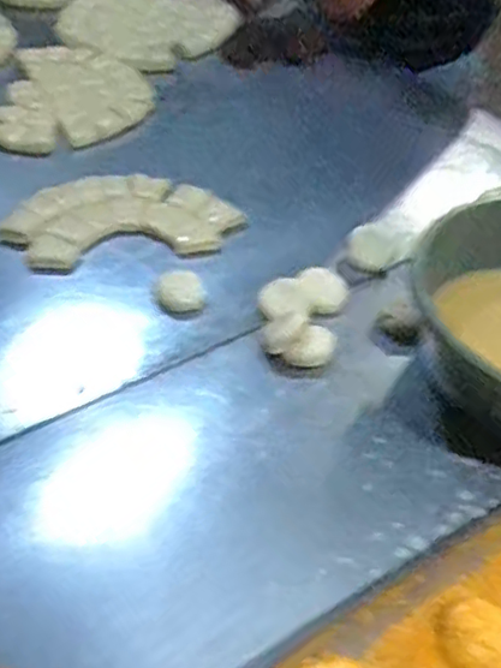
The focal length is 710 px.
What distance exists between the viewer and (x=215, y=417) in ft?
2.399

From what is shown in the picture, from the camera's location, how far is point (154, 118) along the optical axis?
1174mm

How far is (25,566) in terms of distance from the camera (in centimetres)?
61.4

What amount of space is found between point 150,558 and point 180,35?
1153mm

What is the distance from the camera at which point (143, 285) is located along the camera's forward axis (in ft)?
2.833

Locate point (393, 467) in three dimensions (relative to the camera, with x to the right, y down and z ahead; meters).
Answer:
(0.137, 0.128, 0.681)

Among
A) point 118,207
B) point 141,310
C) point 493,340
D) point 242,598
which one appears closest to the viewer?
point 242,598

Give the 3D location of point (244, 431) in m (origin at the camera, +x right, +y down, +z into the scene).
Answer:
(-0.006, 0.099, 0.717)

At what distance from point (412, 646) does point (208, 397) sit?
1.040ft

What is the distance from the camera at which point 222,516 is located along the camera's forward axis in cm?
65.0

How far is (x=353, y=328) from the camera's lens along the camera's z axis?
0.827 m

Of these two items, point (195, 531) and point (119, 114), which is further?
point (119, 114)

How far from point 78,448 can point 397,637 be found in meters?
0.357

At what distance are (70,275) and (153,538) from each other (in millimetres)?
371

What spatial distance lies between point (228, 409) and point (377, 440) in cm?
15.5

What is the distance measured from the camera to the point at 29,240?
0.891 m

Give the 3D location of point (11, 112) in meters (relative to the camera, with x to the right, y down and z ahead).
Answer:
(-0.360, -0.333, 1.076)

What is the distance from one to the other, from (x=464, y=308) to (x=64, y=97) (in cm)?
73.0

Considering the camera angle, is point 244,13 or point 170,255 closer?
point 170,255

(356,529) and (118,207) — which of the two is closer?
(356,529)

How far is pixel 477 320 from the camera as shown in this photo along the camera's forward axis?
0.735 metres

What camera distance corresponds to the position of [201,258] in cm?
89.8

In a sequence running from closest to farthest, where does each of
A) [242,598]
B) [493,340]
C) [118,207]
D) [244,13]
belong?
[242,598] → [493,340] → [118,207] → [244,13]
